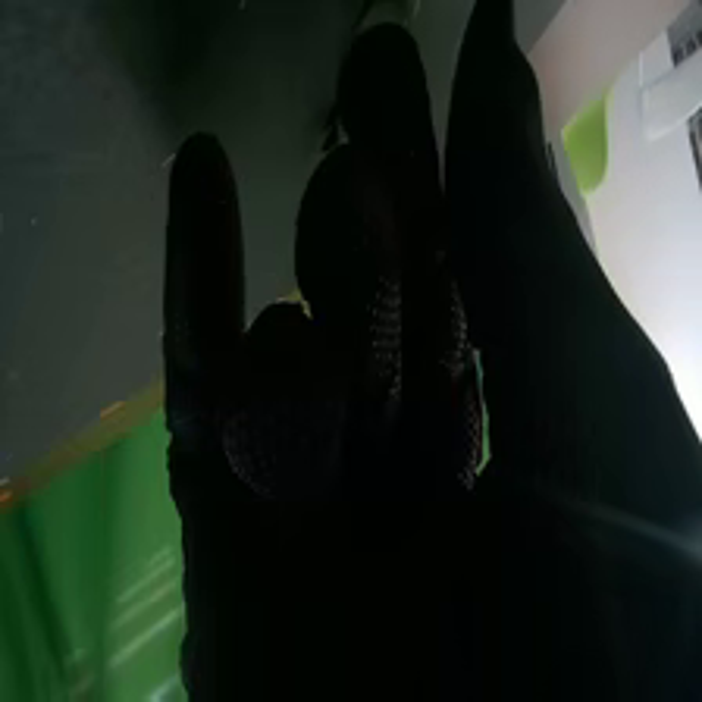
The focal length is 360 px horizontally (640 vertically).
Where along the depth axis is the spot at (669, 318), counting from the camera, in cm? Leave out the unit.
Answer:
274.5
From the camera's point of view, is the spot at (120, 387) more than 60 centimeters away? Yes or no?
Answer:
No.
As seen in the photo, which lies farther from the camera: the spot at (10, 261) or the spot at (584, 64)?
Answer:
spot at (584, 64)
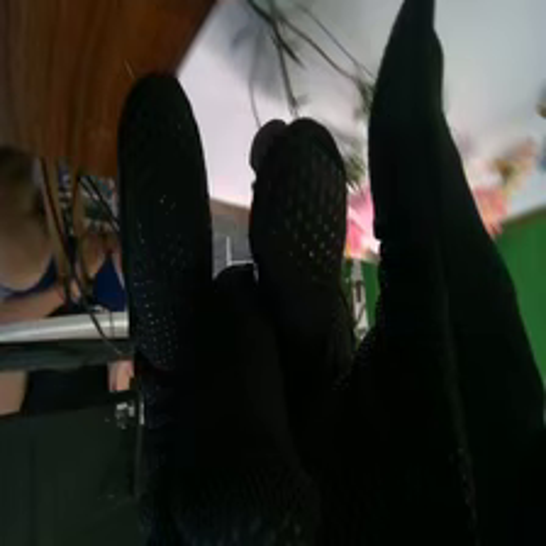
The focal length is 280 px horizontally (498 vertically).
Where along the depth axis is the spot at (503, 101), counting from the camera, in cm? Leave out the unit.
Answer:
17.6
From the camera's point of view, is the spot at (81, 508) more than 130 centimeters away? Yes or no?
Answer:
No.
As seen in the photo, which lies farther from the camera: the spot at (123, 398) or the spot at (201, 101)?
Answer:
spot at (123, 398)
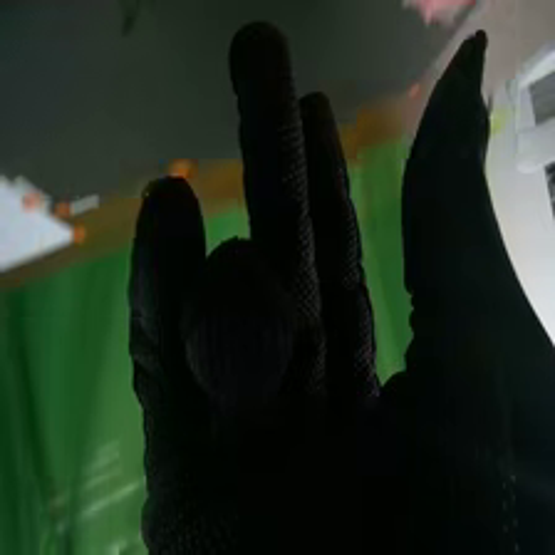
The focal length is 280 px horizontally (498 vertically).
Where along the depth axis is the spot at (519, 26), counting from the camera, in cm? Leave out the unit.
Answer:
34.1
From the camera's point of view, is the spot at (164, 149) more than 50 centimeters away? Yes or no?
Answer:
No.
As seen in the photo, which lies farther from the camera: the spot at (531, 224) or the spot at (45, 162)?
Answer:
spot at (531, 224)
